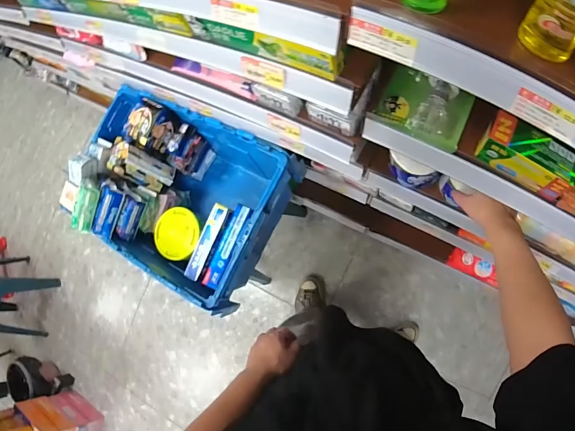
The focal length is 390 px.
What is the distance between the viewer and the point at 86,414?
68.91 inches

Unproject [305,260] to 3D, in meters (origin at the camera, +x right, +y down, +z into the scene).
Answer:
(0.074, 0.188, 1.629)

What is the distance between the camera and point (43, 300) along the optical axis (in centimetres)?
201.1

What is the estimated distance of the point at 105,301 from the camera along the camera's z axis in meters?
1.87

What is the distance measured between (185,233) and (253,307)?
72.6cm

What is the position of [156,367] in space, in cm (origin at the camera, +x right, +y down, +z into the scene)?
(-68.9, 77.9, 181.7)

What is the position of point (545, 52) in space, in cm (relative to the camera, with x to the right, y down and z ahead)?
(21.4, -13.9, 25.1)

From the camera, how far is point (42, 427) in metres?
1.39

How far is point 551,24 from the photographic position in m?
0.21

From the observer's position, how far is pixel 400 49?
30.6 centimetres

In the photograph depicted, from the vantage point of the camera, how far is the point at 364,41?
320 millimetres

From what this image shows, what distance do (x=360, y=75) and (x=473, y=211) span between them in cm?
29.5

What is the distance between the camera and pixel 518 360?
15.37 inches

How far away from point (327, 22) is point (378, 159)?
498 mm

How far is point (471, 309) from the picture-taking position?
1.46 metres
